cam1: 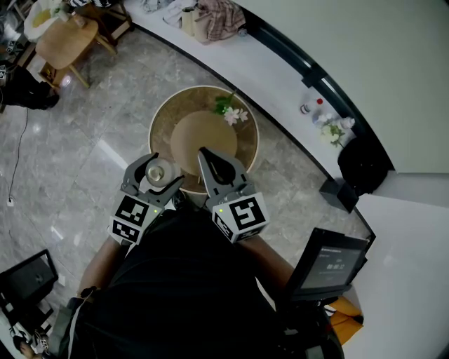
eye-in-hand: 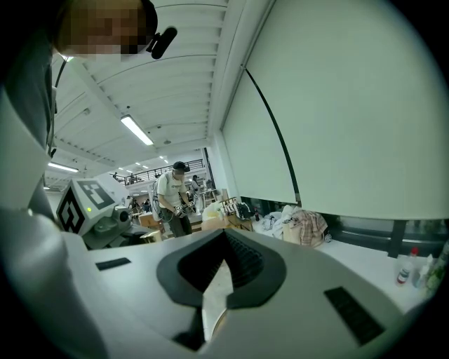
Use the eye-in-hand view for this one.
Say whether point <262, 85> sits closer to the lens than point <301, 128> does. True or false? false
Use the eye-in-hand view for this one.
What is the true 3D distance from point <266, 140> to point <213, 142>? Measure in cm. 230.5 cm
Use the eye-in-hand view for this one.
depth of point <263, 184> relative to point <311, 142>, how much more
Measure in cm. 81.9 cm
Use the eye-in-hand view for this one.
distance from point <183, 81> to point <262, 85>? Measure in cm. 134.1 cm
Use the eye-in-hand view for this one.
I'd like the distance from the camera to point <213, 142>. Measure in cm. 323.0 cm
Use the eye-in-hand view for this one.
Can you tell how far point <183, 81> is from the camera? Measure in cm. 136.2 cm
